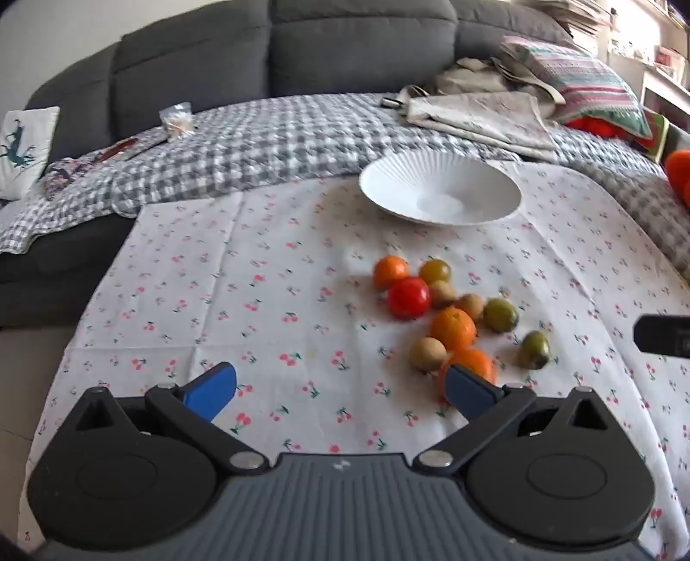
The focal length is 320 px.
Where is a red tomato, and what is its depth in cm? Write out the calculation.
Pixel: (408, 297)
Endpoints: (387, 302), (429, 294)
Size in pixels = sqrt((429 - 387)^2 + (302 - 294)^2) = 43 px
Physical size: about 3.7 cm
Depth = focal length * physical size / size in pixels = 320 * 3.7 / 43 = 27.5 cm
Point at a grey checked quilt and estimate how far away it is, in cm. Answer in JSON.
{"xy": [259, 143], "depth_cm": 49.3}
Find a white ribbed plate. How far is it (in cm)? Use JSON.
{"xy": [432, 187], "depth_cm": 43.9}
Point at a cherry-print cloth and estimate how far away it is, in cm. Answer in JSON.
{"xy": [257, 279], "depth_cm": 33.9}
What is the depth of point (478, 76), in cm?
66.2
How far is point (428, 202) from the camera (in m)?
0.420
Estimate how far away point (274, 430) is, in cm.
21.8
